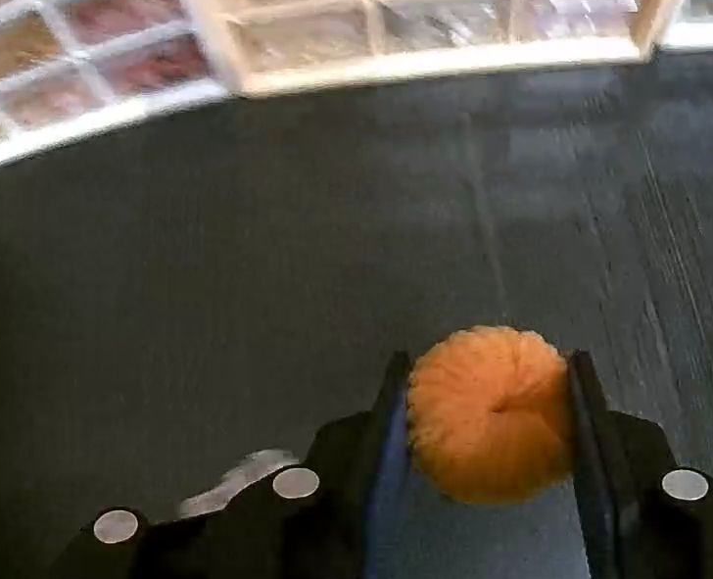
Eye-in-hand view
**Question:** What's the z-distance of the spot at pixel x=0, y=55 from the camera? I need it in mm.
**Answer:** 212 millimeters.

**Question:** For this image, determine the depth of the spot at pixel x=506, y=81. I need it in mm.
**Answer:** 235 millimeters.

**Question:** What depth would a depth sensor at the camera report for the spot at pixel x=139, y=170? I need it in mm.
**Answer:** 247 millimeters.

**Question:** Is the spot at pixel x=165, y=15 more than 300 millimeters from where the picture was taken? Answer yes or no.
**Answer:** No.

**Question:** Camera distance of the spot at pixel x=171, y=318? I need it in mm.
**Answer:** 221 millimeters.

